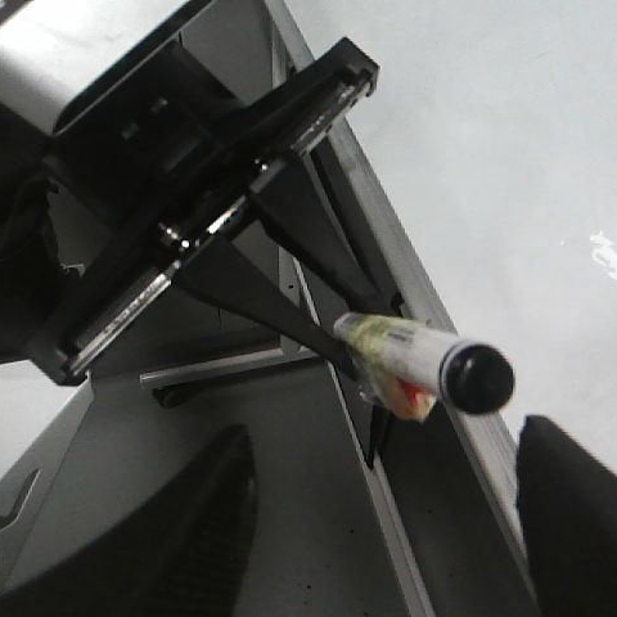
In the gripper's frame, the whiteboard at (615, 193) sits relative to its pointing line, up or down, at 9 millimeters up.
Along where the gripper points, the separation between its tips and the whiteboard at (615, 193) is 204 millimeters.
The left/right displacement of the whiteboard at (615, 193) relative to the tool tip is 112 millimeters to the right.
